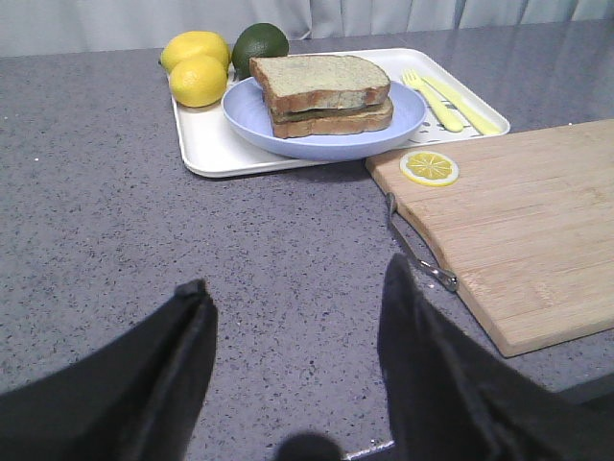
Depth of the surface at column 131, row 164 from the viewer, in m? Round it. 0.48 m
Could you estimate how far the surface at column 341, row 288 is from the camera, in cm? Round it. 36 cm
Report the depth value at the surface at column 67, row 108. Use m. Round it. 0.56 m
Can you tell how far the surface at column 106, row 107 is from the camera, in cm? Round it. 57 cm
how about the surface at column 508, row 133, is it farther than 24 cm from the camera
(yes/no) Yes
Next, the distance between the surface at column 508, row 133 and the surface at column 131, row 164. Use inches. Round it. 17 in
